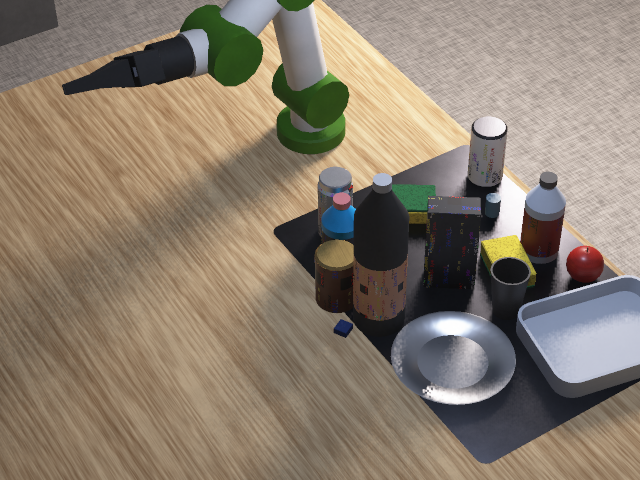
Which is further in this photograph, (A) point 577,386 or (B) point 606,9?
(B) point 606,9

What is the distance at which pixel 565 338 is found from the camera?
2320 millimetres

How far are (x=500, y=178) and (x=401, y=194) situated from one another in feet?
0.657

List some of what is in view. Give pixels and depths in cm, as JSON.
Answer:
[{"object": "block", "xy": [343, 328], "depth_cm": 233.0}, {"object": "can", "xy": [334, 276], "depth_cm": 230.5}]

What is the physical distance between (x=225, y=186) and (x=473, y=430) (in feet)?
2.353

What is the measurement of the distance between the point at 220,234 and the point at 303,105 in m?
0.293

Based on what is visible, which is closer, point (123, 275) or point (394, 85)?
point (123, 275)

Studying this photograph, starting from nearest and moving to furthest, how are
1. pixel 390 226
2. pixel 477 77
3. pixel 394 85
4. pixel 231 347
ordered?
pixel 390 226, pixel 231 347, pixel 394 85, pixel 477 77

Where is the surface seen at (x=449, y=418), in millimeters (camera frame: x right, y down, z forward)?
(205, 282, 2204)

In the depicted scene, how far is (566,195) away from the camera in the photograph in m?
3.563

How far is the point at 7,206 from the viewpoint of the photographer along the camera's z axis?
257.7 cm

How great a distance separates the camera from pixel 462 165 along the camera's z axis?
2646mm

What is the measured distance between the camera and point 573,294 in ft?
7.725

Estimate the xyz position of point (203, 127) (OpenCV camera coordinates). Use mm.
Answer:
(-229, -221, 2738)

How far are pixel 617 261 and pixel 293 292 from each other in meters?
1.245

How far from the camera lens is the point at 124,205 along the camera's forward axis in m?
2.575

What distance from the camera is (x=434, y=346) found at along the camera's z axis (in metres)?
2.309

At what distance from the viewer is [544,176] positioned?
236.1cm
